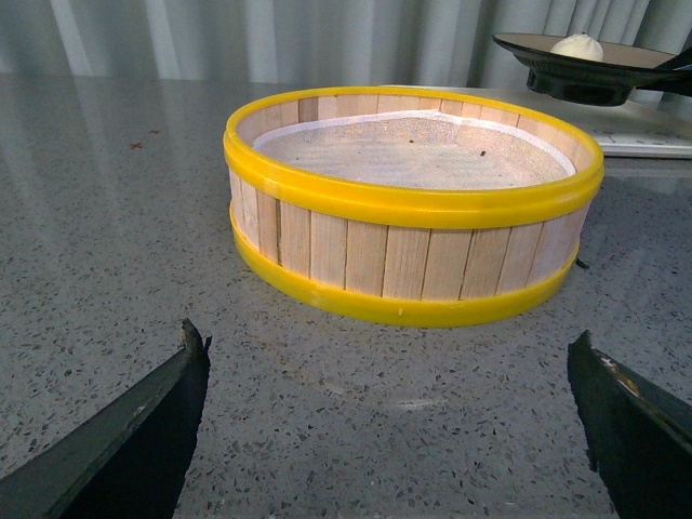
At what distance from the camera does point (462, 216) appear?
A: 0.171 m
B: 0.275 m
C: 0.106 m
D: 0.066 m
A: 0.171 m

Estimate the camera's range to point (303, 268).
A: 0.308 m
B: 0.134 m
C: 0.467 m
D: 0.203 m
D: 0.203 m

distance from camera to point (41, 23)?
A: 0.146 m
B: 0.310 m
C: 1.402 m
D: 0.660 m
D: 0.660 m

